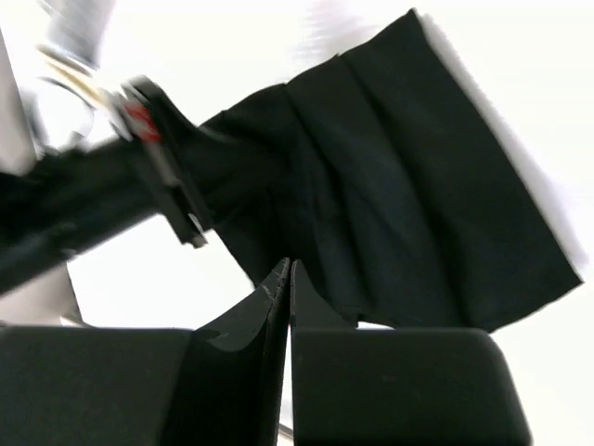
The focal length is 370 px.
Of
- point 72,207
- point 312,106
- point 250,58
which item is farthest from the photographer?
point 250,58

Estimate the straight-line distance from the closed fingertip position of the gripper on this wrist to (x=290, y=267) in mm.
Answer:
12

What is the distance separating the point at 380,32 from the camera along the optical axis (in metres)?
0.255

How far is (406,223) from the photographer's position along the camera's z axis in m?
0.264

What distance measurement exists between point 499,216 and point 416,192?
5.8 centimetres

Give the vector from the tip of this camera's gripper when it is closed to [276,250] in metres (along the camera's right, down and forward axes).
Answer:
(-0.019, 0.007, 0.163)

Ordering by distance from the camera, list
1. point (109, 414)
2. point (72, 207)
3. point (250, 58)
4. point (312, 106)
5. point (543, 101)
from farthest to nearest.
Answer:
1. point (250, 58)
2. point (312, 106)
3. point (543, 101)
4. point (72, 207)
5. point (109, 414)

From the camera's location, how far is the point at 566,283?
0.774 feet

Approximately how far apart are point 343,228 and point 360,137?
0.234ft

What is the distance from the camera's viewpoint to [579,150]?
0.224 m

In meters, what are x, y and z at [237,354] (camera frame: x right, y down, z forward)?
(-0.008, 0.016, 0.043)

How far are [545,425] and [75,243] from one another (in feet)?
1.208

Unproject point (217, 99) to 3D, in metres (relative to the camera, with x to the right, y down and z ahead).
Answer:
(-0.085, -0.117, 0.354)

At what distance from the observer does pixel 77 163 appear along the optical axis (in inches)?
7.85

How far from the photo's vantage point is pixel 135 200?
0.689 ft

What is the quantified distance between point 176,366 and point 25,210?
0.678 ft

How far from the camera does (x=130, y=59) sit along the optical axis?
1.306 feet

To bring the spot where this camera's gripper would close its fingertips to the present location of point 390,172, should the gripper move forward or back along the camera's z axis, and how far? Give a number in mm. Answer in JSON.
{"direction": "forward", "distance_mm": 109}

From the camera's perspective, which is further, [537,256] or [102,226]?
[537,256]

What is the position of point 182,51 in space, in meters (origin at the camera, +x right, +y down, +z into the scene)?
(-0.122, -0.167, 0.357)

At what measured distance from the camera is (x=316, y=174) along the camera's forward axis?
11.18 inches

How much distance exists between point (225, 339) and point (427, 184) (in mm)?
223

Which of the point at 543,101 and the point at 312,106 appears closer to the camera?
the point at 543,101

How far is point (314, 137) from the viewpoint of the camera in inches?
11.02

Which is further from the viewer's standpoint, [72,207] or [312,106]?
[312,106]

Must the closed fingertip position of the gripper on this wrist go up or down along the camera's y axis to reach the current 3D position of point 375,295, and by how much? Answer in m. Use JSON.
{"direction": "down", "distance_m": 0.040}

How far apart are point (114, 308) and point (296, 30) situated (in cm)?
53.3
